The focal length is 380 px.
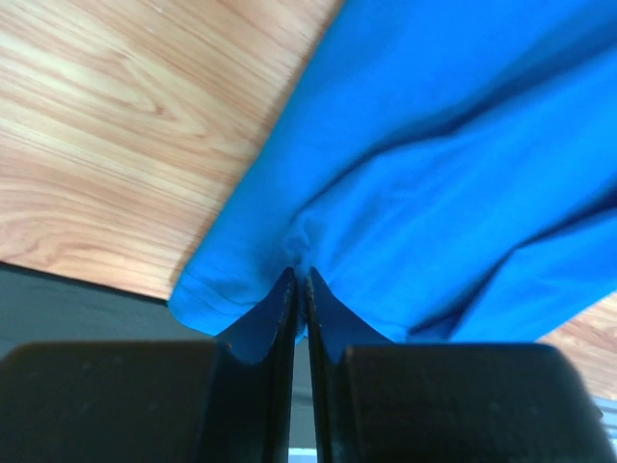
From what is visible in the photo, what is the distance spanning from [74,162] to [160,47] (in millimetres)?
47

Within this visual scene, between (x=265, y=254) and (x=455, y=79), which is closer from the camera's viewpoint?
(x=455, y=79)

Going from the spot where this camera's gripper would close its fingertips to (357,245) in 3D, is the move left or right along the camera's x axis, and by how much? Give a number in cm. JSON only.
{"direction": "right", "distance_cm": 2.3}

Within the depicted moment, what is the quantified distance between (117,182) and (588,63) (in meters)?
0.17

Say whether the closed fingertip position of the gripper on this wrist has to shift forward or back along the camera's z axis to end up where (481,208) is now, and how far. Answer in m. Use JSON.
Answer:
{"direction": "forward", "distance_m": 0.019}

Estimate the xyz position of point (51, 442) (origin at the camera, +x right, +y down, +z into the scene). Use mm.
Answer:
(-20, 17, 30)

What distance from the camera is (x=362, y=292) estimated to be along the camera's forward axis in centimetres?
18.7

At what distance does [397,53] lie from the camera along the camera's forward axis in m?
0.11

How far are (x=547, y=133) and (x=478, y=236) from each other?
5.4cm

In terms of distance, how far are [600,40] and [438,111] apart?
0.197 feet

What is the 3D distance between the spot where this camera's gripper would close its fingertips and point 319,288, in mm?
28

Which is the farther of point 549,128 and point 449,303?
point 449,303

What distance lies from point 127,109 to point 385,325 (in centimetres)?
16.4

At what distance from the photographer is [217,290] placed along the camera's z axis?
159mm

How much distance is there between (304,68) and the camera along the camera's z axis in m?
0.12

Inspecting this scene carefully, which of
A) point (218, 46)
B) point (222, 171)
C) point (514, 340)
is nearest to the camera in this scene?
point (218, 46)

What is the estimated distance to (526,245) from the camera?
19.2cm

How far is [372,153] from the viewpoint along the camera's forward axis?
0.14 metres

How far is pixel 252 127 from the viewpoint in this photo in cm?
12.7

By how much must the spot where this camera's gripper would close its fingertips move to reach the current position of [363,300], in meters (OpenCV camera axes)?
(0.032, 0.016, 0.042)

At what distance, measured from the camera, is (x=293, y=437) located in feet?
0.88

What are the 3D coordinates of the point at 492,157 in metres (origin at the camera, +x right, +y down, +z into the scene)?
(0.077, -0.029, 0.151)

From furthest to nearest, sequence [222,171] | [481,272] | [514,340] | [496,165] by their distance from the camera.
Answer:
[514,340], [481,272], [496,165], [222,171]

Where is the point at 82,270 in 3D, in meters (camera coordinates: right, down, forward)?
(-0.088, 0.016, 0.147)

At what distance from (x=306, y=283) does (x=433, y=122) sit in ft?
0.25

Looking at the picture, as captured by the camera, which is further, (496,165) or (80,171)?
(496,165)

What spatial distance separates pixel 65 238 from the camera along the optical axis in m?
0.14
